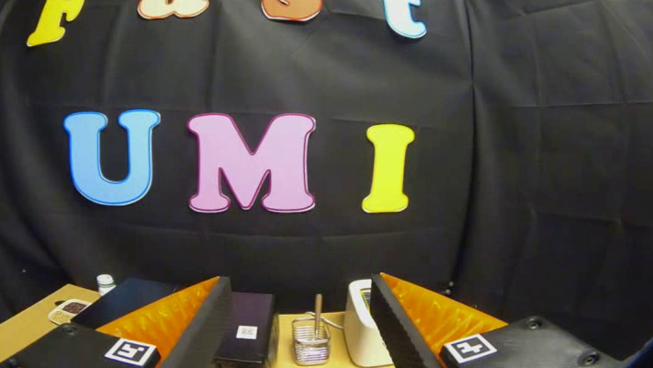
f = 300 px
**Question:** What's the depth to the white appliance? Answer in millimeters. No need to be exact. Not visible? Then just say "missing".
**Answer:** 493 millimeters

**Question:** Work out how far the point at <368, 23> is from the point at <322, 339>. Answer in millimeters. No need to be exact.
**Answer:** 1037 millimeters

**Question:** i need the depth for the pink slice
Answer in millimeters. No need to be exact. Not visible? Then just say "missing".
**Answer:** missing

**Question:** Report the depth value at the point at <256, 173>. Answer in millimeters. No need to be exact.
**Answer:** 825 millimeters

